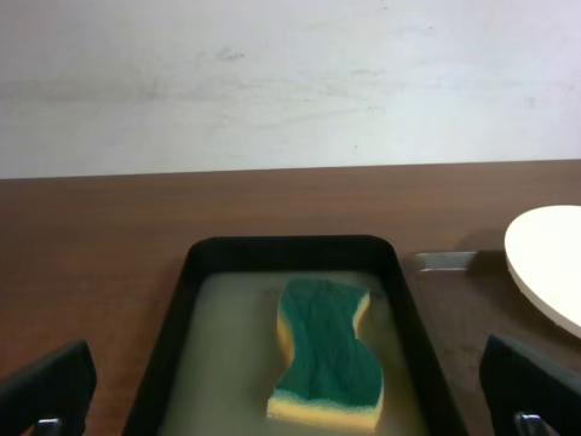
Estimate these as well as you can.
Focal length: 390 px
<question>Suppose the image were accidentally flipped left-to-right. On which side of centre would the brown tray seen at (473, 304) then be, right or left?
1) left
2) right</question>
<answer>1)</answer>
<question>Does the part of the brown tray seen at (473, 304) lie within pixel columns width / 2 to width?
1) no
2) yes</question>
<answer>2)</answer>
